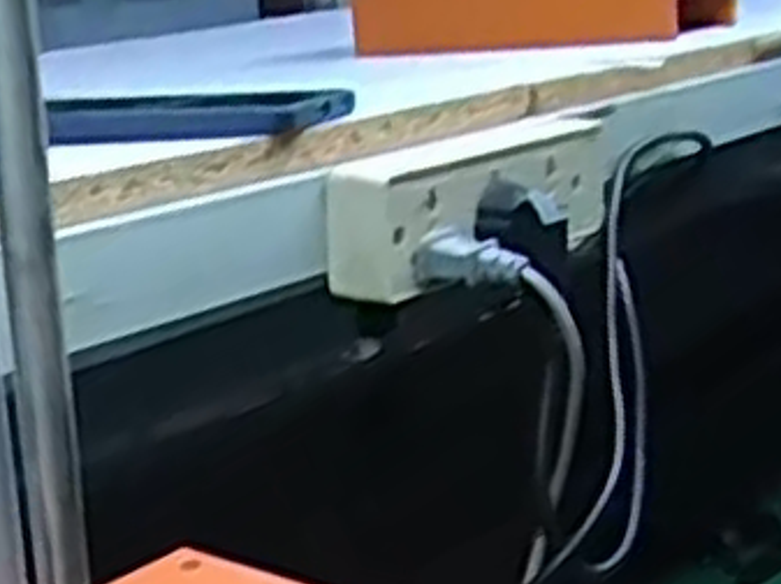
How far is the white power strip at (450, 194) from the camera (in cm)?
62.0
